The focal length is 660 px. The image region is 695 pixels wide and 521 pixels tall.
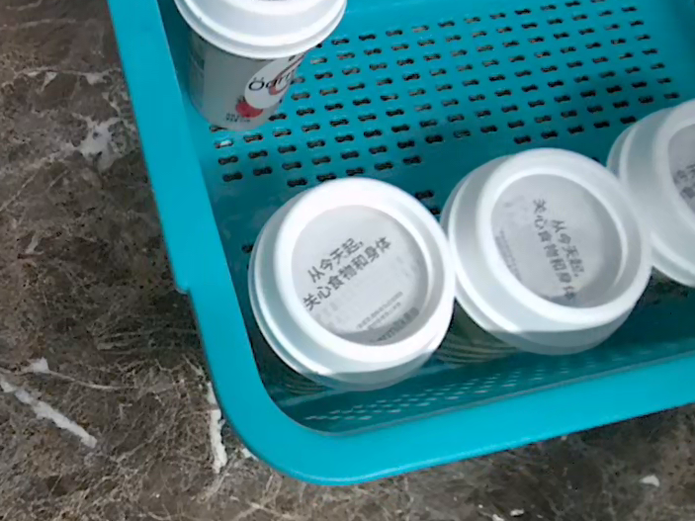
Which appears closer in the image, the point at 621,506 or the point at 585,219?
the point at 585,219

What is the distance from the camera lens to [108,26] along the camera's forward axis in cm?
34.6

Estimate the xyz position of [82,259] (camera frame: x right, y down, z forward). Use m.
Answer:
(-0.122, -0.002, 0.292)

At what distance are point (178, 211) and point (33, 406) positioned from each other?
0.122m

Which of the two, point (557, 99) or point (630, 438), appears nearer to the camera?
point (630, 438)

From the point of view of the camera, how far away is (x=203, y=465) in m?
0.273

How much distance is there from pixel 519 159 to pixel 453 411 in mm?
104

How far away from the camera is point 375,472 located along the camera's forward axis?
189 millimetres

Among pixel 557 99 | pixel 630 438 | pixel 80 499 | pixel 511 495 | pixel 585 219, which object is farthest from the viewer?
pixel 557 99

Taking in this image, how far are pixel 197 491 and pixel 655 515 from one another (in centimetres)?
20.2

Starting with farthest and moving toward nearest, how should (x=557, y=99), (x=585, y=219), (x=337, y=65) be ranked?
(x=557, y=99)
(x=337, y=65)
(x=585, y=219)

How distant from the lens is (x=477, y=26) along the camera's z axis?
0.412m

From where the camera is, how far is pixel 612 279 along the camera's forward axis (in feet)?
0.903

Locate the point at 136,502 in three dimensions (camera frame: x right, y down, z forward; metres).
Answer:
(-0.086, 0.094, 0.257)

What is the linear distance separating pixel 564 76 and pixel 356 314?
22.9 cm

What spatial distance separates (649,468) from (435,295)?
0.158 m

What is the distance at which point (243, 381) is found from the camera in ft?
0.609

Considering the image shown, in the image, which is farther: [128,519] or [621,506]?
[621,506]

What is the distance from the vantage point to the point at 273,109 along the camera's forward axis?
33.6 cm

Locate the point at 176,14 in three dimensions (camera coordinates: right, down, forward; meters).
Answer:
(-0.079, -0.104, 0.308)

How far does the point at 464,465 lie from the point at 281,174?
0.152 m

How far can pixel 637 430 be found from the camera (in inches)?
13.57

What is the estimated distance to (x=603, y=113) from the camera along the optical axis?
41.2 centimetres
